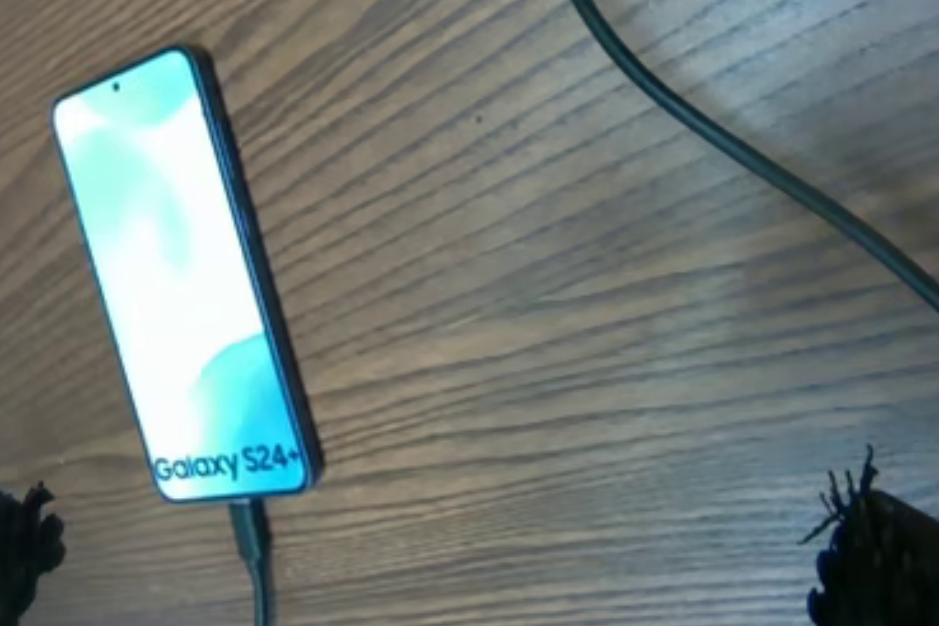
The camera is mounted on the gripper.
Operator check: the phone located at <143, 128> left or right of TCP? left
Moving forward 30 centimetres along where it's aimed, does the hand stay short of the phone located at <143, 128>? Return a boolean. false
